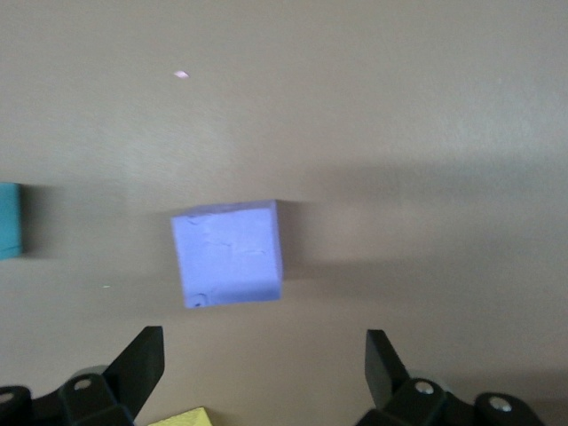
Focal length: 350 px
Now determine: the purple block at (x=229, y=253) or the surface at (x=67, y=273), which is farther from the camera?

Probably the surface at (x=67, y=273).

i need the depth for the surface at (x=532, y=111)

Looks like 10.0 inches.

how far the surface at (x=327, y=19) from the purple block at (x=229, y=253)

7.2 inches

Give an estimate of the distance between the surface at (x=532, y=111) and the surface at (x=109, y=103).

Somewhere around 12.5 inches.

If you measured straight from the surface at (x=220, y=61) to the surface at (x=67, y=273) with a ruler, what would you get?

My estimate is 8.3 inches.

